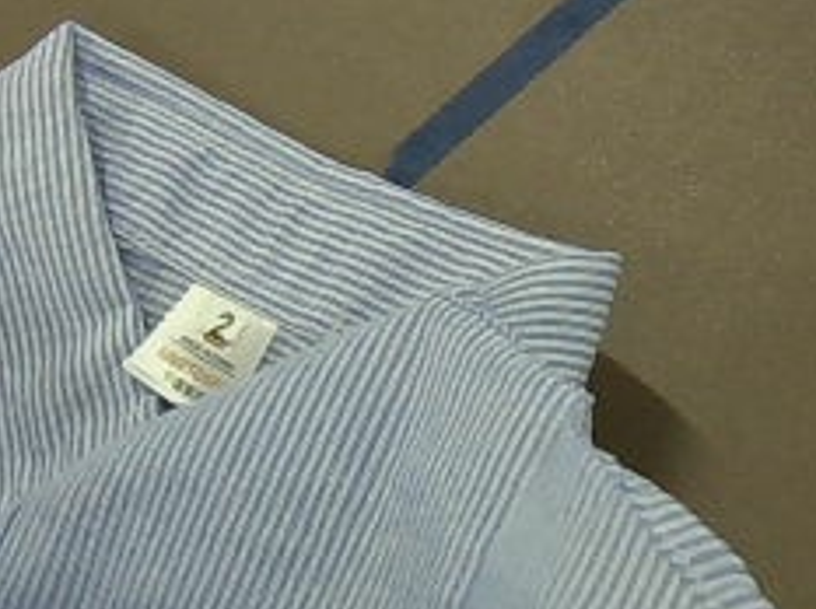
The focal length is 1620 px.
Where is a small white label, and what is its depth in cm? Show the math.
Position in the image: (211, 337)
Edges: (162, 396), (240, 306)
Apparent span = √((240 - 162)² + (396 - 306)²) = 119 px
Physical span ≈ 2.4 cm
Distance = focal length × physical span / apparent span = 1620 × 2.4 / 119 = 32.7 cm
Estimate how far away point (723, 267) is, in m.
0.31
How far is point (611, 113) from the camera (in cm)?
32.3
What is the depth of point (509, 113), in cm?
32.9
